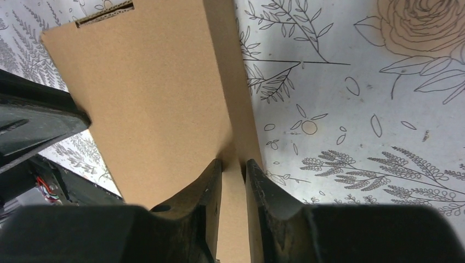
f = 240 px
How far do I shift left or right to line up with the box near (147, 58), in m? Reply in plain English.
Relative to the jaws, the side-to-side position of the box near (147, 58) is 0.048 m left.

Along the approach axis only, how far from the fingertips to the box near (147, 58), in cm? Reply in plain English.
For the fingertips to be even with the box near (147, 58), the arm must advance 3.5 cm.

